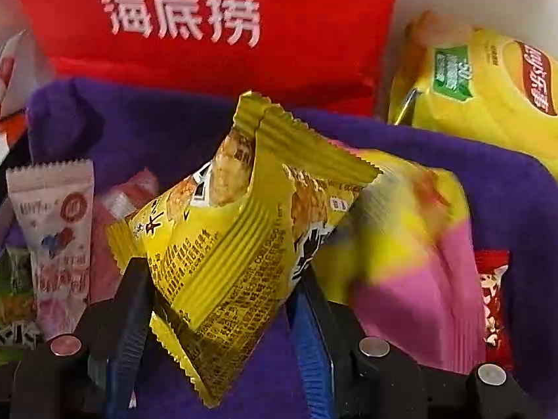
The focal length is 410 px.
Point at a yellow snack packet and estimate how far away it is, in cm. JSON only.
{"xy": [228, 240], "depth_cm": 9.0}
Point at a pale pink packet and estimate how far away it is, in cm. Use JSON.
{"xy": [49, 198], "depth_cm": 14.5}
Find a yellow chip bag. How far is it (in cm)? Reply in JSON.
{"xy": [469, 82], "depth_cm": 21.4}
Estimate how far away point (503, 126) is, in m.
0.203
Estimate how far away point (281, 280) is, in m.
0.096
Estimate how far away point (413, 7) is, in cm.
27.1
